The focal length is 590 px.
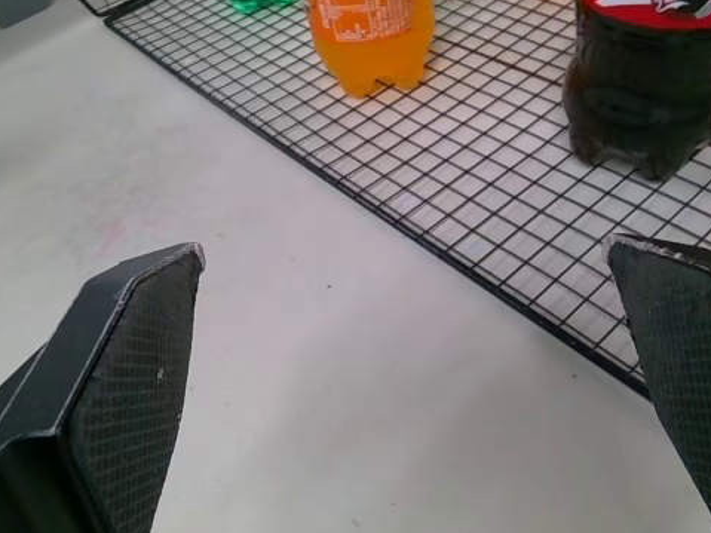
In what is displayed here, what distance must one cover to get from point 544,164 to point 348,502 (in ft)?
0.53

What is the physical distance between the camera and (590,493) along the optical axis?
16.5cm

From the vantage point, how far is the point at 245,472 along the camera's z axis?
0.19 m

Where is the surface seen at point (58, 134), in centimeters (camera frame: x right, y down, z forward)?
(-17.7, -7.9, 34.0)

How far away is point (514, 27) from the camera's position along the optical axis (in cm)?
32.6

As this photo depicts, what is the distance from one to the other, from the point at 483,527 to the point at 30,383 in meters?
0.14

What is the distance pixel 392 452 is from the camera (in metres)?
0.18

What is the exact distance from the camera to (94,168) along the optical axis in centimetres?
31.2

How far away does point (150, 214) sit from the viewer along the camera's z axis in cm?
27.8

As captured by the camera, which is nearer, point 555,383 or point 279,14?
point 555,383

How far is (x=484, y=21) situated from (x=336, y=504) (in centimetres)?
27.5

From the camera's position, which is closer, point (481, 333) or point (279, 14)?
point (481, 333)

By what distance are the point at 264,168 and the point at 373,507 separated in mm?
169

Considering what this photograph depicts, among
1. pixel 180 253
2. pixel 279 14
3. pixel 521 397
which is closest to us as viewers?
pixel 180 253

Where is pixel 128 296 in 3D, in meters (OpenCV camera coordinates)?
(-0.029, 0.004, 0.074)

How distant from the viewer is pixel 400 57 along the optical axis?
278mm

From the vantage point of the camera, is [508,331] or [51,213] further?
[51,213]

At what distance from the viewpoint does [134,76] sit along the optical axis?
14.52 inches

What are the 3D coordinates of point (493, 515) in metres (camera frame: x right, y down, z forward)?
(0.038, 0.070, 0.166)

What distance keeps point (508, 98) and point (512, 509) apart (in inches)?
7.77

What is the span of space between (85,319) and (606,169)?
0.740 ft

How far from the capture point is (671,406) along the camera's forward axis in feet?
0.28

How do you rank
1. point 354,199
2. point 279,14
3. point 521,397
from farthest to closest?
point 279,14 > point 354,199 > point 521,397
